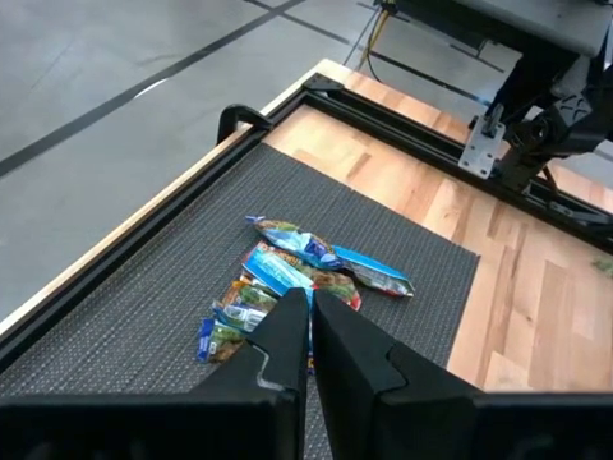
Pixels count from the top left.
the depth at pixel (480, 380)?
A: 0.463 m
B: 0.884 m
A: 0.463 m
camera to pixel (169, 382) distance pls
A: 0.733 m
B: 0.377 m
B: 0.377 m
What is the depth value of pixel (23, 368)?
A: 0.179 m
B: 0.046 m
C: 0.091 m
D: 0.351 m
D: 0.351 m
